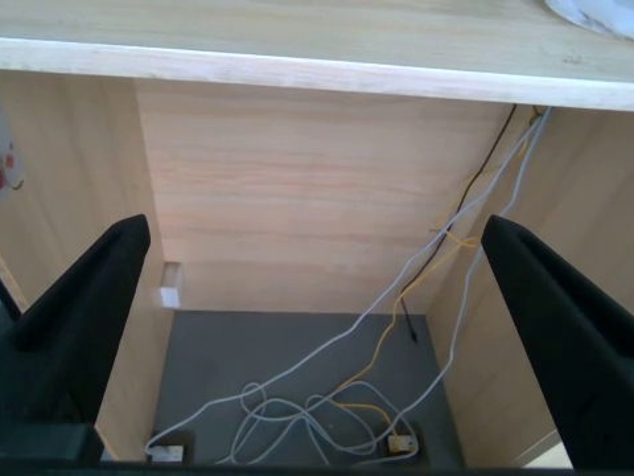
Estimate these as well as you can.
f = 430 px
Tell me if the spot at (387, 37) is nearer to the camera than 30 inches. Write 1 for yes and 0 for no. 1
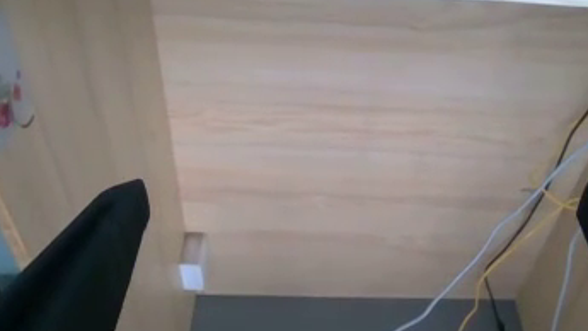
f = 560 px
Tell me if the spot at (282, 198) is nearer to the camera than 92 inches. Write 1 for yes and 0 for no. 1
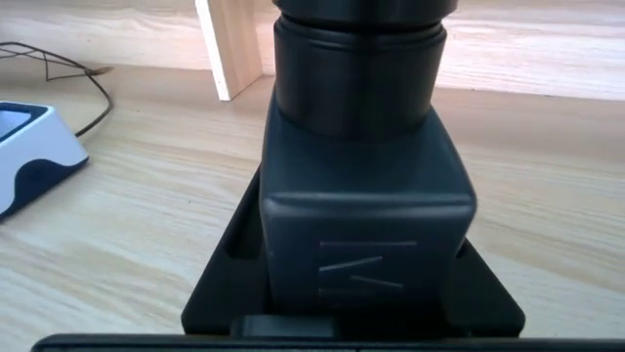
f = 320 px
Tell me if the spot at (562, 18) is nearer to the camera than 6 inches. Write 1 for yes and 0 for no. 0
